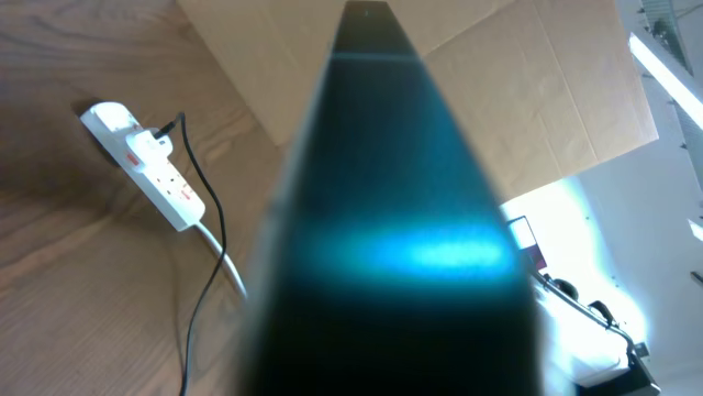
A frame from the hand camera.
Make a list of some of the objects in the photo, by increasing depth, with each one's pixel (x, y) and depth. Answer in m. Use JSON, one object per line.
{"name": "white plug adapter", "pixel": [135, 149], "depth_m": 0.470}
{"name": "cardboard box", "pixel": [542, 91], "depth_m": 0.763}

